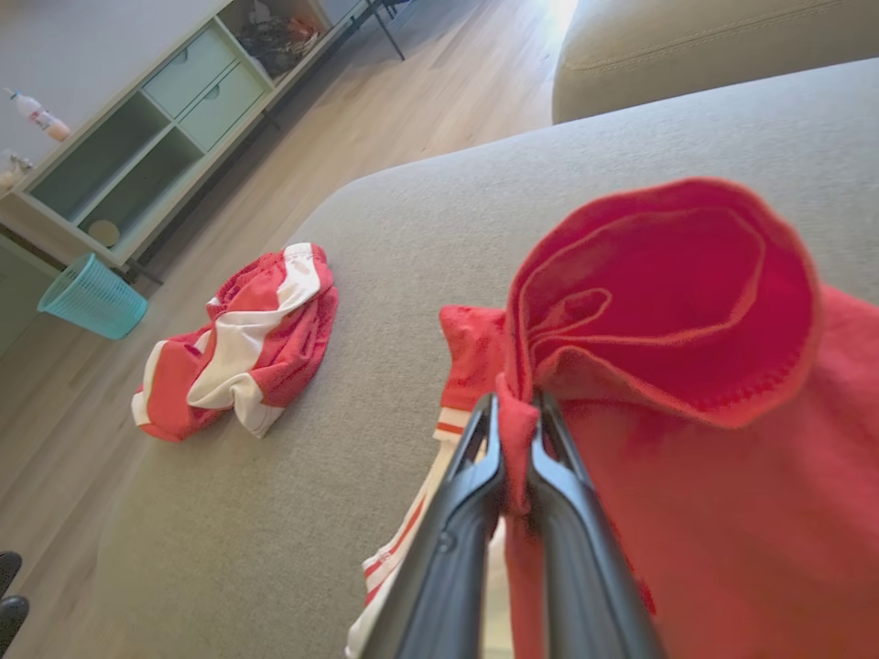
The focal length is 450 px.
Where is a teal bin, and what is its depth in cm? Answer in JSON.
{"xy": [92, 296], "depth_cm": 148.1}
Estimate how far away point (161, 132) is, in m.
1.694
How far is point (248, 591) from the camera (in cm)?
26.7
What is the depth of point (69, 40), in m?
1.646
